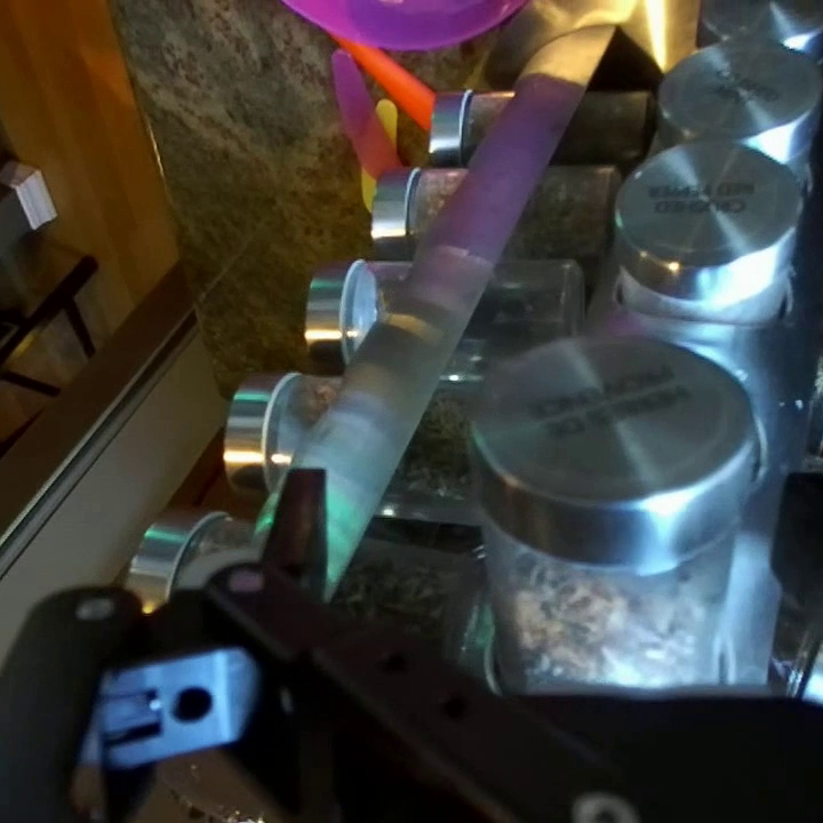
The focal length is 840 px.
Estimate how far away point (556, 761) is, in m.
0.07
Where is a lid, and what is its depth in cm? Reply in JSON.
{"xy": [742, 89], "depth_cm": 23.5}
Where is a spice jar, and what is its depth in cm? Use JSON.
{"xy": [615, 447], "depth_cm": 13.7}
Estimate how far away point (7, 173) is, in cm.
206.1
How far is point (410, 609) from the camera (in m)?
0.19
